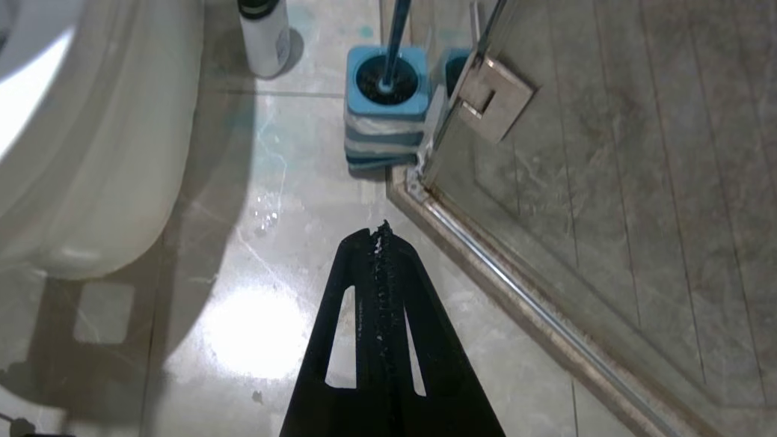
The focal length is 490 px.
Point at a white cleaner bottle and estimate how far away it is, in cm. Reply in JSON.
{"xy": [264, 37], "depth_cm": 69.8}
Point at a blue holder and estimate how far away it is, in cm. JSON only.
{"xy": [386, 82], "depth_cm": 60.0}
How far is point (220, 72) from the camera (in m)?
0.782
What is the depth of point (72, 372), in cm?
64.4
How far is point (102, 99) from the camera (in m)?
0.384
